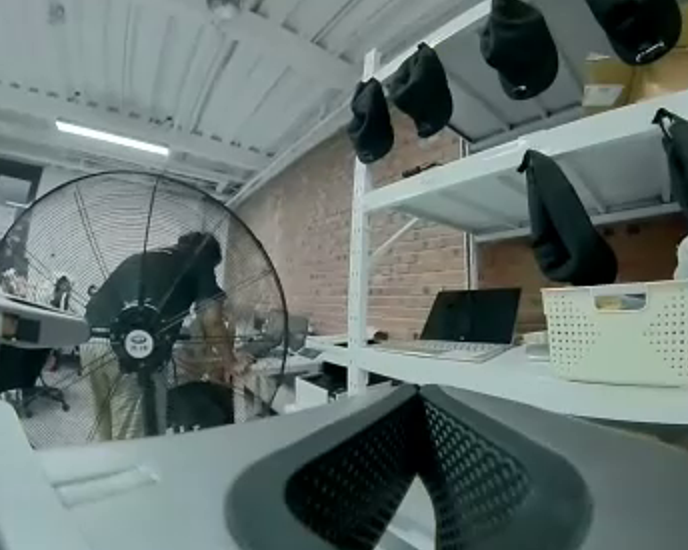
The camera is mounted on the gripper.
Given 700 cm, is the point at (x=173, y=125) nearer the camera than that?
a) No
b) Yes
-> b
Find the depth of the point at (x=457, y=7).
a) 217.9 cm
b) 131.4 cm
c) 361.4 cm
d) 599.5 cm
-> b
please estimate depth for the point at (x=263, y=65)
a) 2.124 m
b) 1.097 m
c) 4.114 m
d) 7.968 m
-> a
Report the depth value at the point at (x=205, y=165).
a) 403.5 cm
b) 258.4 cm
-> a
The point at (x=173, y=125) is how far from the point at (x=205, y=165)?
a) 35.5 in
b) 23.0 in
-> a
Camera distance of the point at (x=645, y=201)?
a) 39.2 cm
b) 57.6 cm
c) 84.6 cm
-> b
